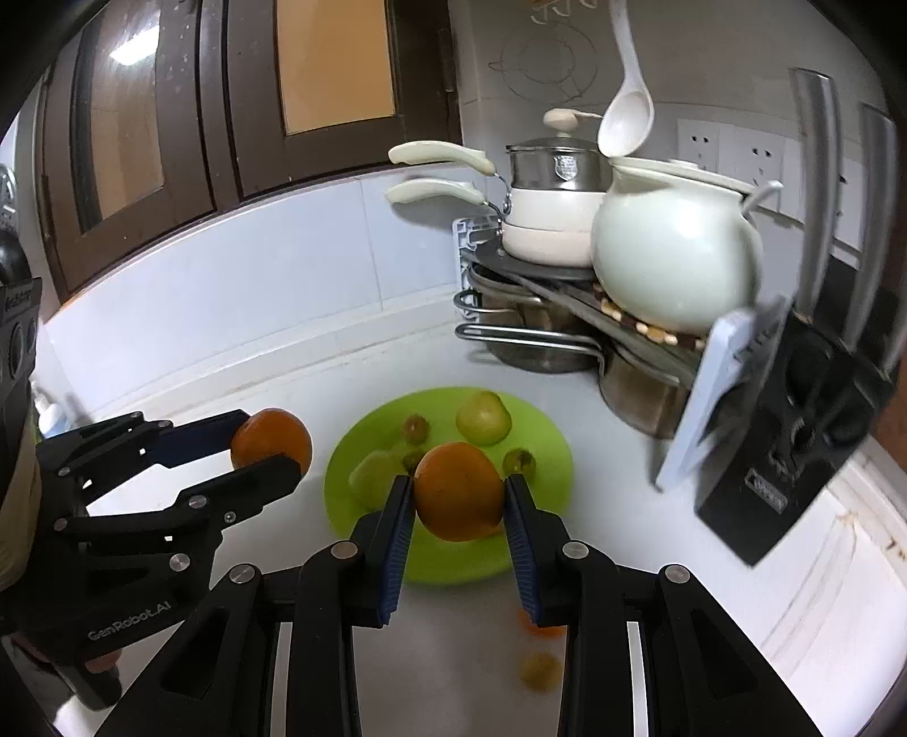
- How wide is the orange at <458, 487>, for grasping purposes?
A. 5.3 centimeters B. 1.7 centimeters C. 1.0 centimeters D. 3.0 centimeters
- D.
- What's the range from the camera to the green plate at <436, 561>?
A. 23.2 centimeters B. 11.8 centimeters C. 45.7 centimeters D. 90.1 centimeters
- A.
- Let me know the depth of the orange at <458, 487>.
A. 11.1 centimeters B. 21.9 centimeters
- A.
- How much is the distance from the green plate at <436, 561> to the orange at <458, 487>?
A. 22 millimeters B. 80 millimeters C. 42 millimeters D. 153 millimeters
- D.
